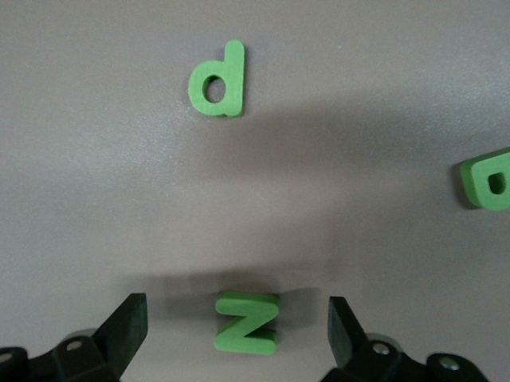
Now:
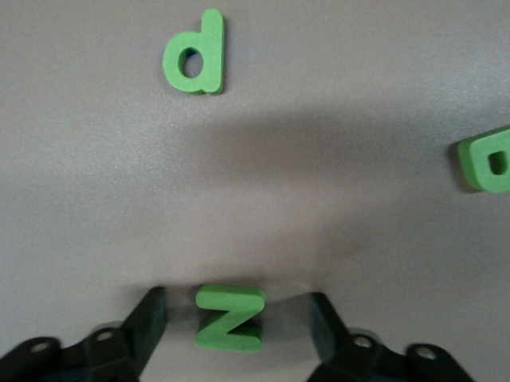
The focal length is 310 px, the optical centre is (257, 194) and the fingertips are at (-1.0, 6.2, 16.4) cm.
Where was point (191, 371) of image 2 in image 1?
[210, 370]
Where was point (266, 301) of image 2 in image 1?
[280, 306]
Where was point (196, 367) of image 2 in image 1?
[214, 367]
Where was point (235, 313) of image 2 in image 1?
[252, 319]
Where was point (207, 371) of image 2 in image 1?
[224, 370]
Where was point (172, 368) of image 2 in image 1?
[191, 367]
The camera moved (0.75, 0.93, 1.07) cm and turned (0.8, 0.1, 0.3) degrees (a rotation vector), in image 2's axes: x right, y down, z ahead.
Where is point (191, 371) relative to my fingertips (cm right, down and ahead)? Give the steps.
In image 1: (210, 370)
Lens distortion: small
Corrected for the turn = (210, 370) rotated by (-0.8, -0.1, -0.3) degrees = (210, 376)
Shift in x = 210 - 191 = 19 px
Pixels from centre = 210 - 257 = -47 px
Depth = (focal length · move right - pixels from centre · move ahead) / shift = (310 · 0.75 - (-47) · 1.07) / 19 = (232.5 - (-50.29)) / 19 = 282.79 / 19 = 14.9 cm
Right of the camera ≈ -3.2 cm
Down from the camera ≈ 8.7 cm
Offset = (right, down, depth) - fingertips = (-3.2, 8.7, 14.9) - (-1.0, 6.2, 16.4) = (-2.2, 2.5, -1.5) cm
Between the fingers? no
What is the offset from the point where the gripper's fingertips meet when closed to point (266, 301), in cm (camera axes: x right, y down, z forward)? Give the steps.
In image 1: (280, 306)
Lens distortion: small
Corrected for the turn = (280, 306) rotated by (-0.8, -0.1, -0.3) degrees = (280, 311)
Shift in x = 280 - 266 = 14 px
Pixels from centre = 280 - 257 = 23 px
Depth = (focal length · move right - pixels from centre · move ahead) / shift = (310 · 0.75 - 23 · 1.07) / 14 = (232.5 - 24.61) / 14 = 207.89 / 14 = 14.8 cm
Right of the camera = (x - centre x) · depth / focal length = (266 - 257) · 14.8 / 310 = 0.4 cm
Down from the camera = (y - centre y) · depth / focal length = (301 - 194) · 14.8 / 310 = 5.1 cm
Offset = (right, down, depth) - fingertips = (0.4, 5.1, 14.8) - (-1.0, 6.2, 16.4) = (1.4, -1.1, -1.6) cm
Between the fingers? maybe
